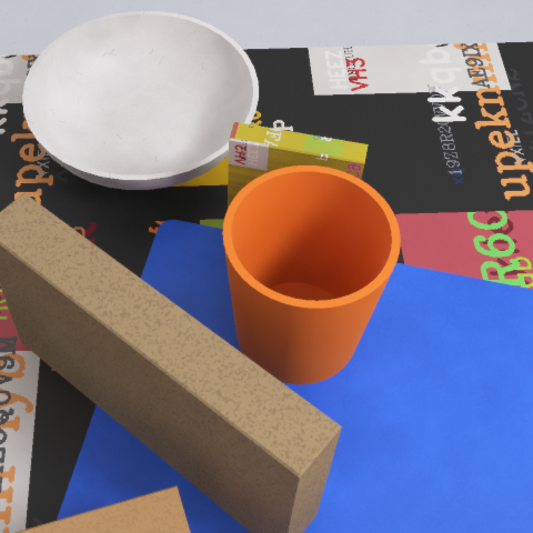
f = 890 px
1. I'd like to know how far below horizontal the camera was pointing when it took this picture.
About 56°
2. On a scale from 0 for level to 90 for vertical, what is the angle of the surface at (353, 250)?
About 85°
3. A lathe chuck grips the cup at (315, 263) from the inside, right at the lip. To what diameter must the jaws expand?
About 6.6 cm
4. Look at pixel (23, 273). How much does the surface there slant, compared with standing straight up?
About 0°
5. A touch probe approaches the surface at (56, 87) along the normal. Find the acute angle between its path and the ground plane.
About 38°
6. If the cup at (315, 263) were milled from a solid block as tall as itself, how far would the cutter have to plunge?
About 7.7 cm
